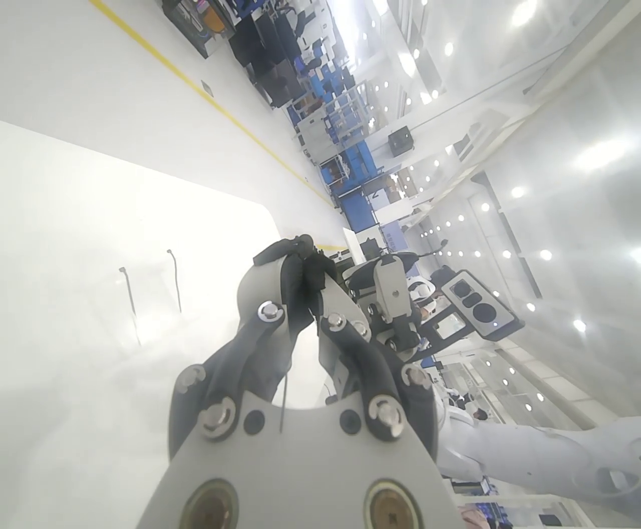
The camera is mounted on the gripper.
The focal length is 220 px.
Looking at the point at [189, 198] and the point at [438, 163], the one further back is the point at [438, 163].
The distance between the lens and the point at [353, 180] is 582 cm.
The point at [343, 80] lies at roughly 503 cm from the camera.
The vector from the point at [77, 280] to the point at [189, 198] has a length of 26 cm.
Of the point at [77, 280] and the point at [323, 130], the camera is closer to the point at [77, 280].
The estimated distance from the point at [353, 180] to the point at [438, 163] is 244 cm.
